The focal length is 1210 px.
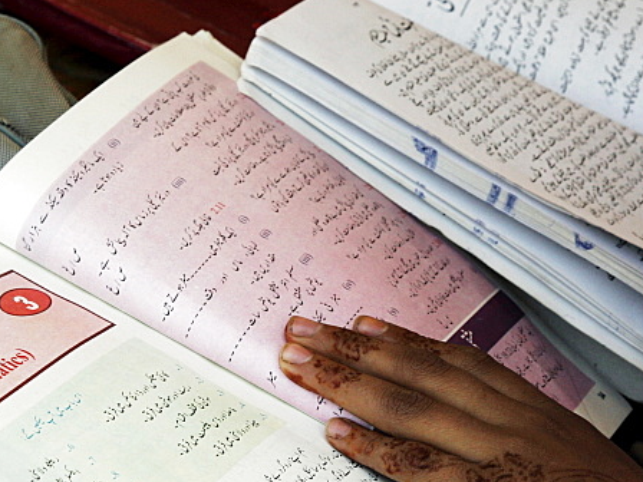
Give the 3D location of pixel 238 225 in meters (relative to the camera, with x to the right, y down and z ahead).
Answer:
(-0.05, -0.01, 0.77)

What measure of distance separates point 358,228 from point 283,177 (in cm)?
6

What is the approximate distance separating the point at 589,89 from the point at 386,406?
0.39 m

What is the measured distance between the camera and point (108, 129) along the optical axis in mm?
801

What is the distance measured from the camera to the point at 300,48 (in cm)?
84

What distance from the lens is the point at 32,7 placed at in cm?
111

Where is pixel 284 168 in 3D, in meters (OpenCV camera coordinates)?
(-0.02, -0.05, 0.83)

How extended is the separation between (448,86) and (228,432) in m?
0.33

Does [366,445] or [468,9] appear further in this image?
[468,9]

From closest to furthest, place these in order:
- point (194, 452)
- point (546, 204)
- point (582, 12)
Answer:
point (194, 452)
point (546, 204)
point (582, 12)

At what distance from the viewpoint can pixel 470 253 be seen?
835mm

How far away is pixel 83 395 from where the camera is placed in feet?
2.17

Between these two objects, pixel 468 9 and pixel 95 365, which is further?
pixel 468 9

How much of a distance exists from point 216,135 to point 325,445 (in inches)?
10.1

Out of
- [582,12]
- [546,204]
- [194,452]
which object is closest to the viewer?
[194,452]

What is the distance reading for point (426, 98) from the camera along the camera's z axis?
85 centimetres

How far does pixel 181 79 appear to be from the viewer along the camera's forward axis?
867 mm

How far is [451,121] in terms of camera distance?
827 mm

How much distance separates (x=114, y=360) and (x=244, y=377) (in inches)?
3.0

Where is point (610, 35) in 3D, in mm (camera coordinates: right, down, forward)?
(232, -164, 975)

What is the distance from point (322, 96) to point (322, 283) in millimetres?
151

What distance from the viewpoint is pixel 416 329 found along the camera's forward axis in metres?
0.75

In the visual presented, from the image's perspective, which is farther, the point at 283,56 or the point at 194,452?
the point at 283,56
